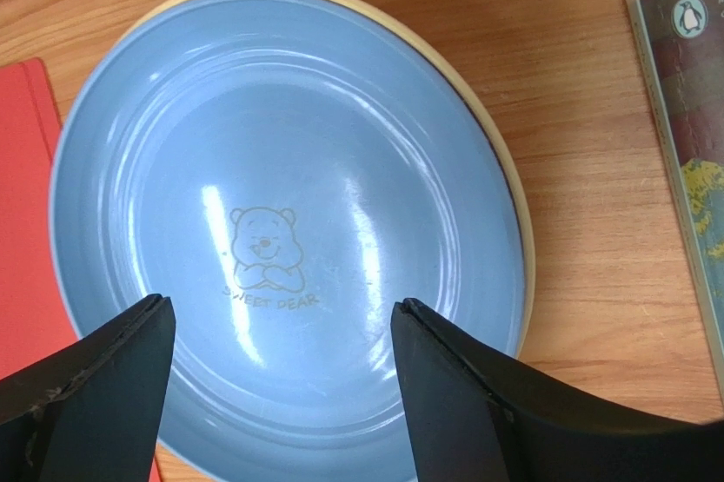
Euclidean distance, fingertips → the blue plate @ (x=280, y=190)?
Approximately 8.2 cm.

